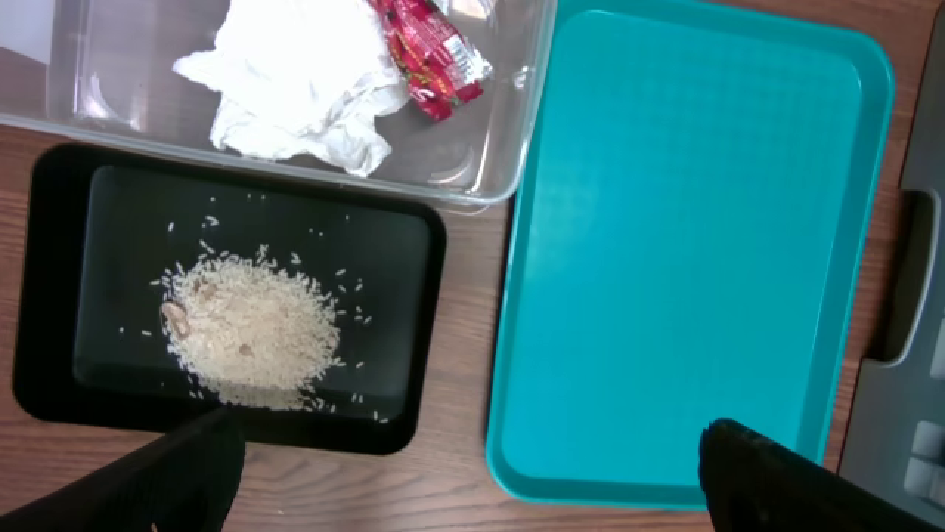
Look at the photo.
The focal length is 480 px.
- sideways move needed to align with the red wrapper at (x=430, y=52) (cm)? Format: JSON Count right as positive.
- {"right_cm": -3}
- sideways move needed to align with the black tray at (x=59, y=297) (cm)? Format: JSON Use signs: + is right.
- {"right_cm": -30}
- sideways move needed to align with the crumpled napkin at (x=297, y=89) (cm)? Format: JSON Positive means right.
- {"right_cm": -12}
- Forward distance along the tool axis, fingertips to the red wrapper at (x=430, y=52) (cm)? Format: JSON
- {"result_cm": 30}
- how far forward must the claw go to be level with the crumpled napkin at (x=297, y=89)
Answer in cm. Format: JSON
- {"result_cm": 28}
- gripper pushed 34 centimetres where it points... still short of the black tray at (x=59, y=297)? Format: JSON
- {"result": false}
